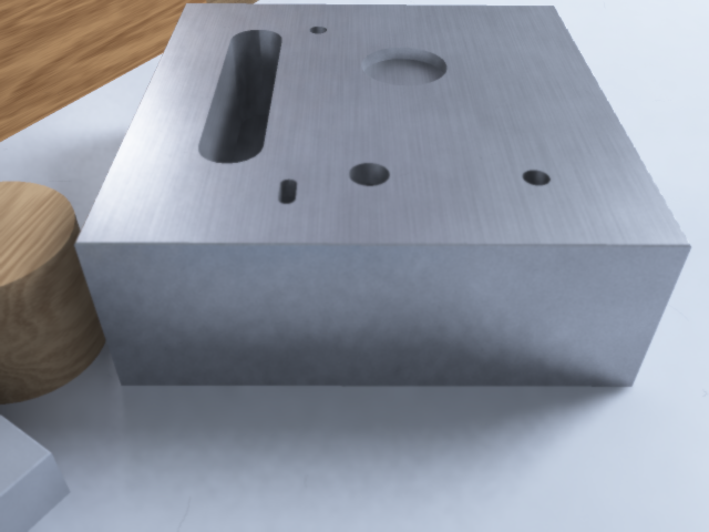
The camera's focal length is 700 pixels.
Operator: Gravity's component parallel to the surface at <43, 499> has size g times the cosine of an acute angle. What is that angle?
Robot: 0°
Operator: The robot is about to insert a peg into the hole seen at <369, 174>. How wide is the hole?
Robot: 0.012 m
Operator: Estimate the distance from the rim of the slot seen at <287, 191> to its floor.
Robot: 0.006 m
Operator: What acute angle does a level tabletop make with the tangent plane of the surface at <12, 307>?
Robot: 90°
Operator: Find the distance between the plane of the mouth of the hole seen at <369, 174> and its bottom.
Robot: 0.008 m
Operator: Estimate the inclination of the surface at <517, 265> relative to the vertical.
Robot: 0°
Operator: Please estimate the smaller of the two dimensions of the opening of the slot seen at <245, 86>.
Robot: 0.021 m
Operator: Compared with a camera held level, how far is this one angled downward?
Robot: 41°
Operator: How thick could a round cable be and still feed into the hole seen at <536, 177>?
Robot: 0.008 m
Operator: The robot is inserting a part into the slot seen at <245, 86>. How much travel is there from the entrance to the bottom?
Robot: 0.040 m
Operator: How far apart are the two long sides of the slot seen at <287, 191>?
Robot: 0.005 m
